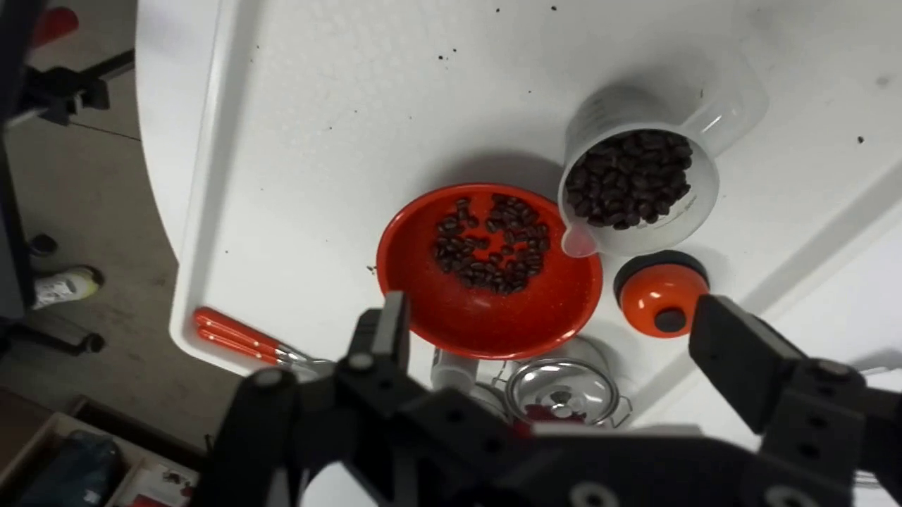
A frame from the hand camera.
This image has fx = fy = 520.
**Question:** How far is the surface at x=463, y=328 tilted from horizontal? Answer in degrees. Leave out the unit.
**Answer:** 77

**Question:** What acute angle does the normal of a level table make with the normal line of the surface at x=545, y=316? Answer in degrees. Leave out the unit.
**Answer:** 71

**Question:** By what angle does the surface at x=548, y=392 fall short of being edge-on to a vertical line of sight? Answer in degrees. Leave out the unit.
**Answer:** 86

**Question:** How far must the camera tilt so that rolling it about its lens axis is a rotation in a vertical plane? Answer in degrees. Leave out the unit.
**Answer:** 54

